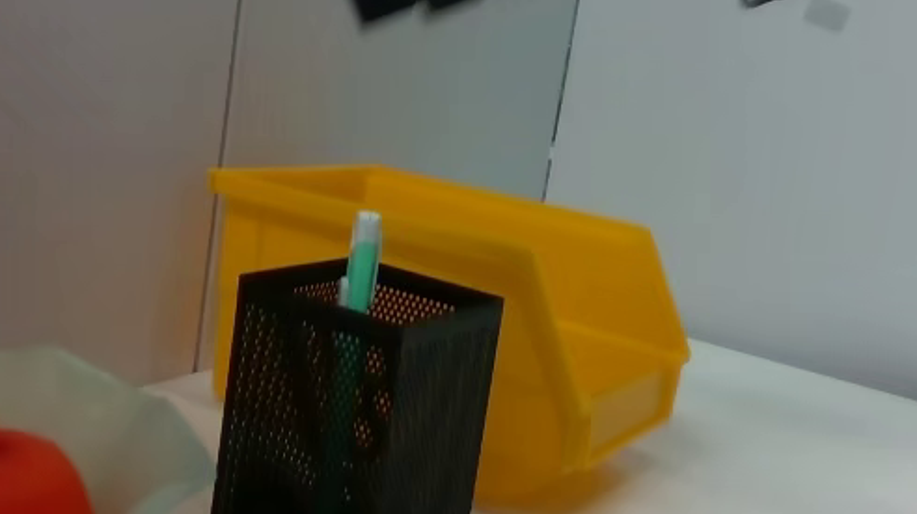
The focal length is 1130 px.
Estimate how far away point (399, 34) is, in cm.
72.8
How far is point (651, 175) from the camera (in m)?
0.919
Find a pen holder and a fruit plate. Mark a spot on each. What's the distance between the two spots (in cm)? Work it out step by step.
Pen holder: pixel (353, 410), depth ≈ 38.2 cm
Fruit plate: pixel (142, 464), depth ≈ 40.3 cm
Difference in the image plane ≈ 7.9 cm
Depth difference = 40.3 - 38.2 = 2.1 cm
Straight-line distance = sqrt(difference in the image plane^2 + depth difference^2) = sqrt(7.9^2 + 2.1^2) = 8.2 cm
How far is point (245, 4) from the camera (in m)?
0.601
